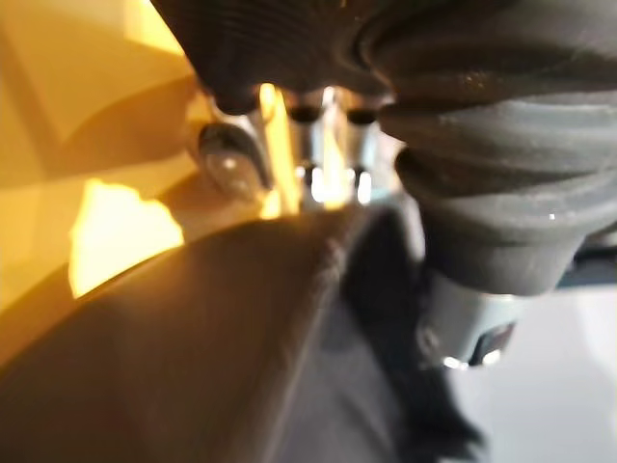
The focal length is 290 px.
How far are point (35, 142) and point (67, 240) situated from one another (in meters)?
0.036

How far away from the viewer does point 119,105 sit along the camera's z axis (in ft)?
0.393

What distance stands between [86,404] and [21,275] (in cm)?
5.8

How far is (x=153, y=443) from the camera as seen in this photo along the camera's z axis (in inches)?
2.62

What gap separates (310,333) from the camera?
6.7cm

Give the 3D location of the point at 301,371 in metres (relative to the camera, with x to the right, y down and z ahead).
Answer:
(-0.003, 0.029, 0.063)

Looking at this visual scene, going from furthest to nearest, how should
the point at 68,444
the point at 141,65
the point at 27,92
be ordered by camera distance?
the point at 141,65 > the point at 27,92 > the point at 68,444

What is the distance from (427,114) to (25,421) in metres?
0.131

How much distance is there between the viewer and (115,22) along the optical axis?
0.378 ft

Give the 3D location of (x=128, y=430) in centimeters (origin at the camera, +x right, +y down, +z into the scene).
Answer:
(-4.6, 4.6, 7.1)

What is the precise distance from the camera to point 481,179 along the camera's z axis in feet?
0.176

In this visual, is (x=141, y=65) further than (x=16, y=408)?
Yes

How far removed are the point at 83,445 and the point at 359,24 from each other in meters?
0.120

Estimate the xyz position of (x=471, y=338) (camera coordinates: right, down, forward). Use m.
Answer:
(0.045, 0.029, 0.085)

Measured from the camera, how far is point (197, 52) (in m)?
0.084

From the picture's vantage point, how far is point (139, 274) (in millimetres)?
114

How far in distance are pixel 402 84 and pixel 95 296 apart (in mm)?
134

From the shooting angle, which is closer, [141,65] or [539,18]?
[539,18]

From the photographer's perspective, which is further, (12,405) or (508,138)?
(12,405)

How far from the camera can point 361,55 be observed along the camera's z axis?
0.077m

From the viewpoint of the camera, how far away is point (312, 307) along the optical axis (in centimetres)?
7.1

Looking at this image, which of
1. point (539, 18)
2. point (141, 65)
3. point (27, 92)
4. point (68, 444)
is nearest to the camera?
point (539, 18)
